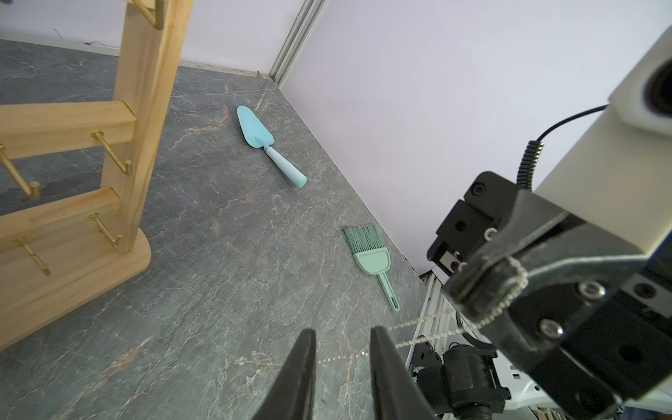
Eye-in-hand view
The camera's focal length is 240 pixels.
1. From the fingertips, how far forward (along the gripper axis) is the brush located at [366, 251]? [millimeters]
about 371 mm
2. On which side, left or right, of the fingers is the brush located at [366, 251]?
right
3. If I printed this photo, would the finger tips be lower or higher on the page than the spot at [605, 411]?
higher
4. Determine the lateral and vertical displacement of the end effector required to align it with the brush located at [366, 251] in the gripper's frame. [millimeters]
right 63 mm and down 235 mm
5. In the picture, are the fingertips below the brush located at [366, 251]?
yes
